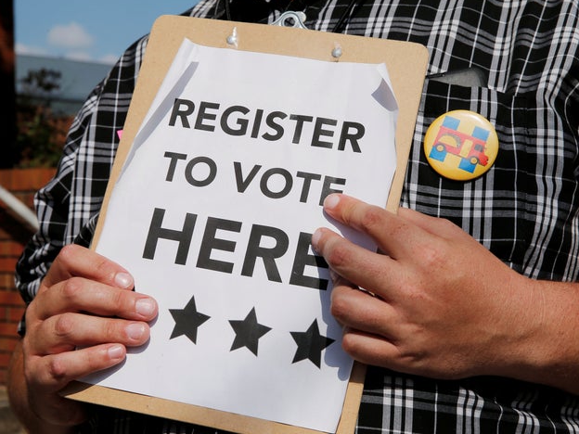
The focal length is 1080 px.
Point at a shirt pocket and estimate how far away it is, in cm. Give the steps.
Location: (489, 191)
Edge pixels: (454, 85), (511, 265)
Span in the image = √((511 − 454)² + (265 − 85)²) = 189 px
Physical span ≈ 14.5 cm
Depth = focal length × physical span / span in the image = 1080 × 14.5 / 189 = 82.9 cm
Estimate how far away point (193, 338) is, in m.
0.807
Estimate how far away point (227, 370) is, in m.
0.796
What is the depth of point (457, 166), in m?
0.825
